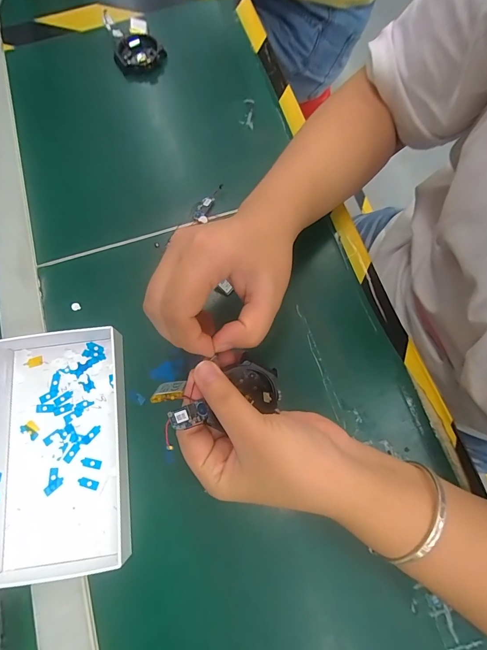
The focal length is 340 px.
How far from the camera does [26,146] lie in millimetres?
432

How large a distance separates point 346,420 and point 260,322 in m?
0.13

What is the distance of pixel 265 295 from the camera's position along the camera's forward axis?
0.685ft

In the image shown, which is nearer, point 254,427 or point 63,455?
point 254,427

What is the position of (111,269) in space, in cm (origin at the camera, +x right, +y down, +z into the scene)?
(-12.3, -5.0, 31.5)

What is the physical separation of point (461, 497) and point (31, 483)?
30.9cm

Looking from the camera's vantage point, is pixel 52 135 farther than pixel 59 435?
Yes

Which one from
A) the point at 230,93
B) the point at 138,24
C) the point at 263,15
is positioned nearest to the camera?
the point at 138,24

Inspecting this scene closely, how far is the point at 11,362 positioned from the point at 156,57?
1.183ft

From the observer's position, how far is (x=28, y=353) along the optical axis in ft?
0.95

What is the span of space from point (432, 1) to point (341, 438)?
30.1 centimetres

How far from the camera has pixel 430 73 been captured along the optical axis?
0.833ft

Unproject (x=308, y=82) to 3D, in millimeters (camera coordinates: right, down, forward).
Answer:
(130, -487, 705)

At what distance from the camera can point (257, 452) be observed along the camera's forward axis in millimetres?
187

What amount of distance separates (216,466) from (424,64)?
316mm

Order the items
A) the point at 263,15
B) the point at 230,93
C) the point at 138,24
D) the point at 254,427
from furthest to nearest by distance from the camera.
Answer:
the point at 263,15 → the point at 230,93 → the point at 138,24 → the point at 254,427

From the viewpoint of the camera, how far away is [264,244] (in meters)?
0.21

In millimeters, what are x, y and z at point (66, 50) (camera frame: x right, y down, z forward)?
(-211, -324, 406)

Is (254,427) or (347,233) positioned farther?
(347,233)

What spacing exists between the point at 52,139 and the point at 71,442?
0.39 meters

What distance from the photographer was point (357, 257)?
0.32m

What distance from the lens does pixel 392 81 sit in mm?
278

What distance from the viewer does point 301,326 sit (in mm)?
305
